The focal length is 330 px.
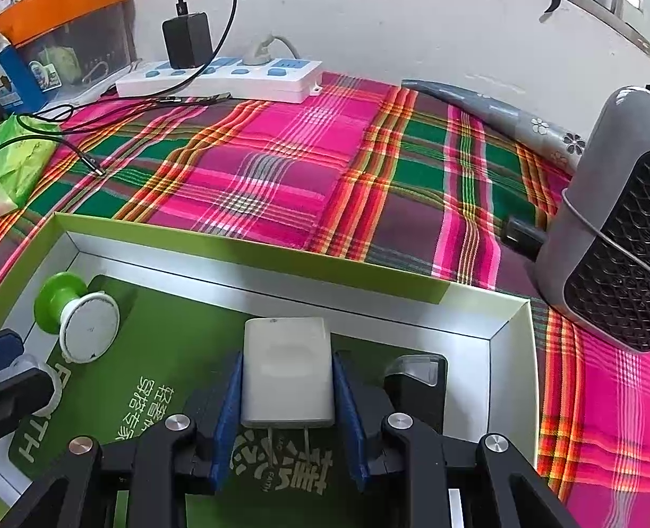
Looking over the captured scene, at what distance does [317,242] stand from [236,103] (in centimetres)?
20.0

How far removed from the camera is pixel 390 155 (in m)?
0.235

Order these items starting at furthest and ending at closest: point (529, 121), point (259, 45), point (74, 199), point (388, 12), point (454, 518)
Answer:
point (388, 12) > point (259, 45) > point (529, 121) > point (74, 199) > point (454, 518)

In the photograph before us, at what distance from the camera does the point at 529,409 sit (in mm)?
90

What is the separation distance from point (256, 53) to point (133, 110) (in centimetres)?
15.1

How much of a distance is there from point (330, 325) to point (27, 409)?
0.446ft

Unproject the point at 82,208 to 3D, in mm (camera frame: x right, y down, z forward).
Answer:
(-170, -42, 182)

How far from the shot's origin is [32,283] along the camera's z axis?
123 millimetres

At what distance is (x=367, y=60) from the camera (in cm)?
41.8

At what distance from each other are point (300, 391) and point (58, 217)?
6.18 inches

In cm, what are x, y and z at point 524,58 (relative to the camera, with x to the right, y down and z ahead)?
(29.8, -29.4, 33.6)

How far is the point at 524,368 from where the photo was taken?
0.102m

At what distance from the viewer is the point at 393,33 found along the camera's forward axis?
0.376m

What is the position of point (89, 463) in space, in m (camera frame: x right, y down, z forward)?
(-0.053, 0.046, 0.050)

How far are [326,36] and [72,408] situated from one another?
0.519 metres

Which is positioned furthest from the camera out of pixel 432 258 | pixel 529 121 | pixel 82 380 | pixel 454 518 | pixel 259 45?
pixel 259 45

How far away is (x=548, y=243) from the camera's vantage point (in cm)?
14.2

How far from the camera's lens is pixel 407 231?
178mm

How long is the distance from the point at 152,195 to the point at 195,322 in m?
0.108

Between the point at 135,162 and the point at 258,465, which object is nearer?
the point at 258,465

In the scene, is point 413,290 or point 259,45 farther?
point 259,45

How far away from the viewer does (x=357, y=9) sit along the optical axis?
0.361 m

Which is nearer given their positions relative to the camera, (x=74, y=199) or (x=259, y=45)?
(x=74, y=199)
